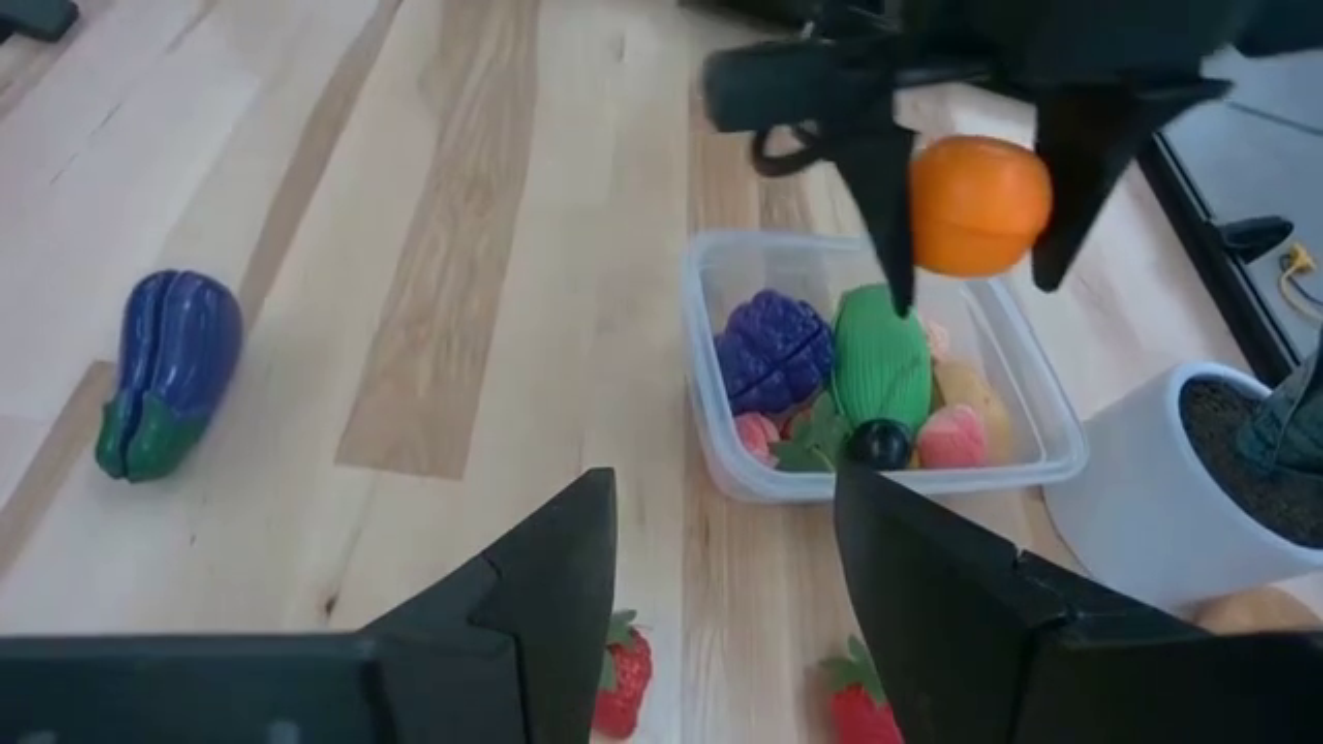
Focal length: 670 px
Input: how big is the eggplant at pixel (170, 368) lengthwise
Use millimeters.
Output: 70
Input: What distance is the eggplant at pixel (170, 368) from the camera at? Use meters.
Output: 0.215
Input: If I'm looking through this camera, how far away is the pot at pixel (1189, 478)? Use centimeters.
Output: 26.7
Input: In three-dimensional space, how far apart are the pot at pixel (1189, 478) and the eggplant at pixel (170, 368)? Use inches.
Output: 14.8
